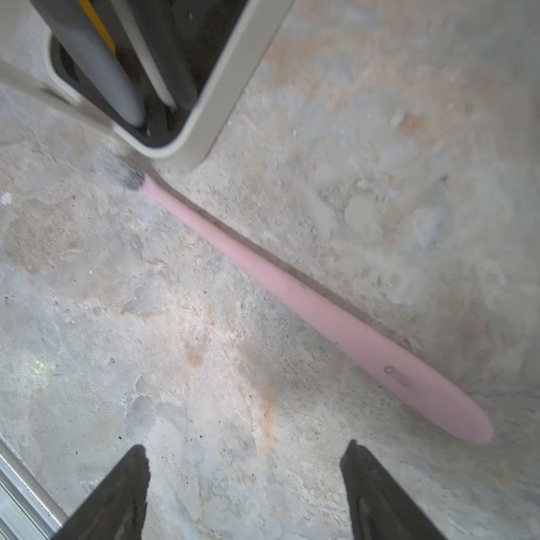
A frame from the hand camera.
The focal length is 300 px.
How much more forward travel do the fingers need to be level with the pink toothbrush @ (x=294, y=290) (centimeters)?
5.3 cm or so.
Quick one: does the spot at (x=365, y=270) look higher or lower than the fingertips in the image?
The spot at (x=365, y=270) is higher in the image.
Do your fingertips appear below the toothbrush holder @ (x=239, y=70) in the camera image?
Yes.
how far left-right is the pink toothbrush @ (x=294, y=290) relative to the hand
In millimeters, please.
That's 20 mm right.
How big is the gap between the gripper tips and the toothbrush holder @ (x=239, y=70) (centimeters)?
13.2 cm, roughly.
